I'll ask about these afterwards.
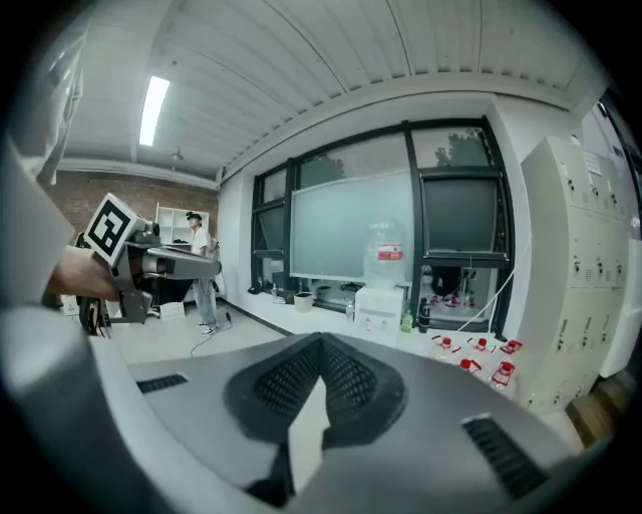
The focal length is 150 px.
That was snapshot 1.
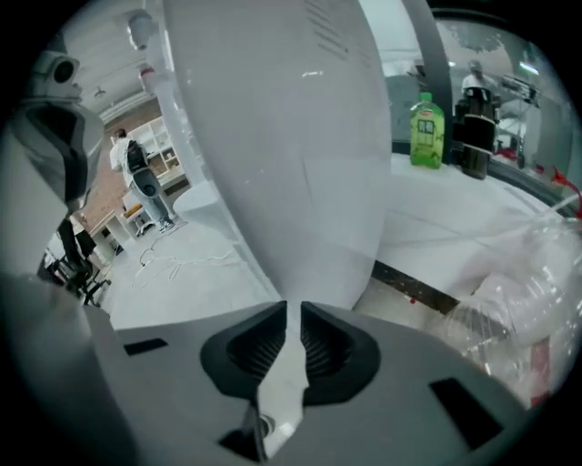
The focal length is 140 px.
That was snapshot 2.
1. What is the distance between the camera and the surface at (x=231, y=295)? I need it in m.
I'd estimate 0.55 m.
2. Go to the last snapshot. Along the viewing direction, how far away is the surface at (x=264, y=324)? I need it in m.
The surface at (x=264, y=324) sits about 0.08 m away.
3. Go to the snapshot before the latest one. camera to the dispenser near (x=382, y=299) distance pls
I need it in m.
Approximately 0.87 m.
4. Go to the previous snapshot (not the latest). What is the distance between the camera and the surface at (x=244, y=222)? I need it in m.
It's about 2.46 m away.
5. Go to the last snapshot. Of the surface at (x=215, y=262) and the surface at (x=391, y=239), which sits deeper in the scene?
The surface at (x=215, y=262) is the farther one.
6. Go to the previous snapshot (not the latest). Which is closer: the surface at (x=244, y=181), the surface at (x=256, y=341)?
It's the surface at (x=256, y=341).
